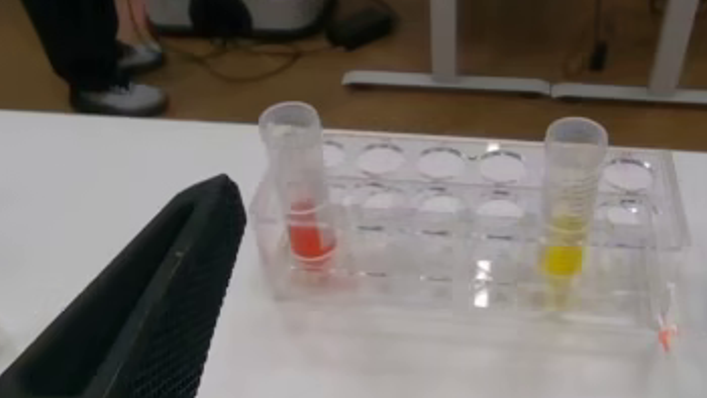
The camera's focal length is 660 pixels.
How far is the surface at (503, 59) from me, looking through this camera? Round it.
200 centimetres.
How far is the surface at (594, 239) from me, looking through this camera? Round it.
34 centimetres.
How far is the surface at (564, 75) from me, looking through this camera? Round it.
190 centimetres.
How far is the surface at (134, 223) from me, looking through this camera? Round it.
49 centimetres.
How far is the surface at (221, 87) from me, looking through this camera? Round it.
201 centimetres.
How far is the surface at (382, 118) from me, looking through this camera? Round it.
181 centimetres.
